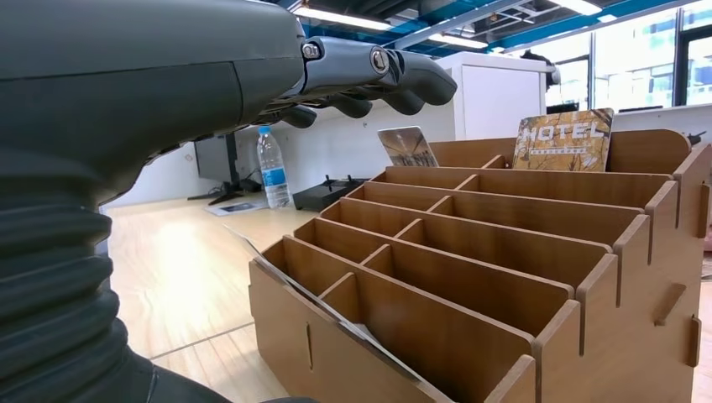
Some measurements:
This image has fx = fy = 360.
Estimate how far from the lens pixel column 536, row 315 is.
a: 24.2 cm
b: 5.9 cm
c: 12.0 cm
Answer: c: 12.0 cm
